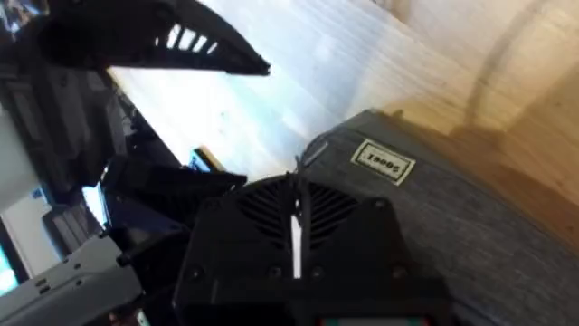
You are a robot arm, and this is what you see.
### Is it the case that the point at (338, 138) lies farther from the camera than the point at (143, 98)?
no

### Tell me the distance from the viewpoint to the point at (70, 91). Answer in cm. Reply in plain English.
The point at (70, 91) sits about 17.3 cm away.

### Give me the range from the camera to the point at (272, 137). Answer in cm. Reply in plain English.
Somewhere near 35.2 cm.

